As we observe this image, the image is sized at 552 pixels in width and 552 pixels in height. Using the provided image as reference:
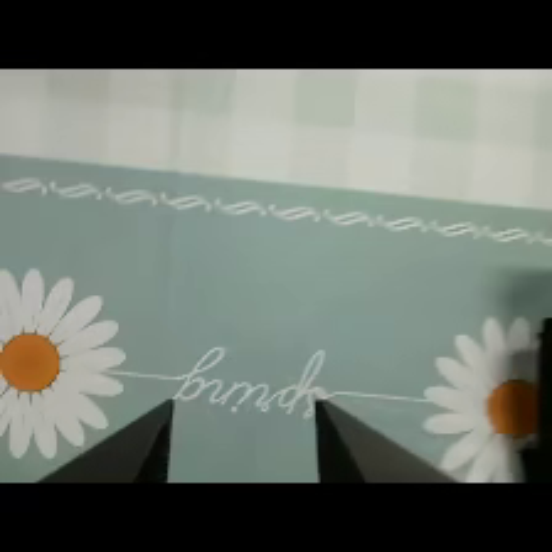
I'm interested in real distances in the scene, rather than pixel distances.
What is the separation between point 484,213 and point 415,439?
15.5 cm

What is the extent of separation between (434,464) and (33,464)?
0.262 metres

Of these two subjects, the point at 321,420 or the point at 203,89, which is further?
the point at 203,89

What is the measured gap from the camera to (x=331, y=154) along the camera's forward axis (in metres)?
0.372

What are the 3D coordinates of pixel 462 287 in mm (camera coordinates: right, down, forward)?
(145, -13, 369)

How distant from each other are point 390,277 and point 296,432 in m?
0.119

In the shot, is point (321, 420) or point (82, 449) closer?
point (321, 420)

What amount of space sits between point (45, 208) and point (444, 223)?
0.262 m

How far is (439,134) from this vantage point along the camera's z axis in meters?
0.372

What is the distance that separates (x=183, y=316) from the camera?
0.370m

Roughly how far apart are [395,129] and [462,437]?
0.206 meters

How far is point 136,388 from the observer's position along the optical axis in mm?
369

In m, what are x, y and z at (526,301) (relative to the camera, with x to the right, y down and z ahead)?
(0.186, -0.003, 0.368)

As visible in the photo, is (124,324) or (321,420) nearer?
(321,420)

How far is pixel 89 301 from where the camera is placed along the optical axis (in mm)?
369

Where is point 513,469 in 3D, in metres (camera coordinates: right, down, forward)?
(0.178, 0.106, 0.368)

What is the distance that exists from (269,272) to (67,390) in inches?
6.02

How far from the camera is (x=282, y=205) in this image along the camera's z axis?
37.1 centimetres

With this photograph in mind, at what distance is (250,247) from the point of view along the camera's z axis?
37.0cm

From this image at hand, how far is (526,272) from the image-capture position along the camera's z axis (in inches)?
14.53

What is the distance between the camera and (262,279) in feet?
1.215
